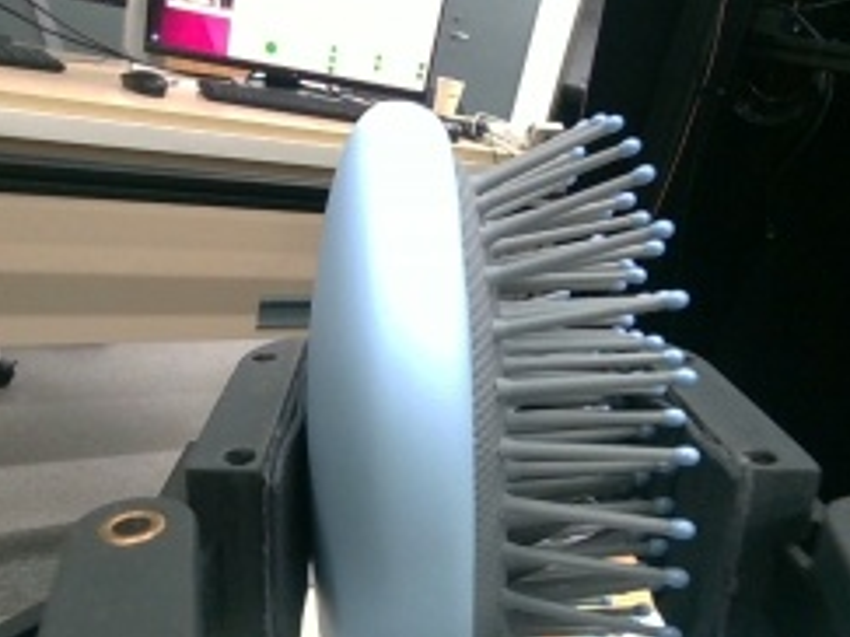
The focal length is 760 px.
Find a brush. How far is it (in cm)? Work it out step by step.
Location: (494, 418)
Endpoints: (309, 439), (676, 439)
Apparent span = 676 − 309 = 367 px
Actual span ≈ 4.3 cm
Depth = focal length × actual span ÷ apparent span = 760 × 4.3 ÷ 367 = 8.9 cm
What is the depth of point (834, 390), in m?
1.229
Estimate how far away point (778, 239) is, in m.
1.310
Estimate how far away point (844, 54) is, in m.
1.117
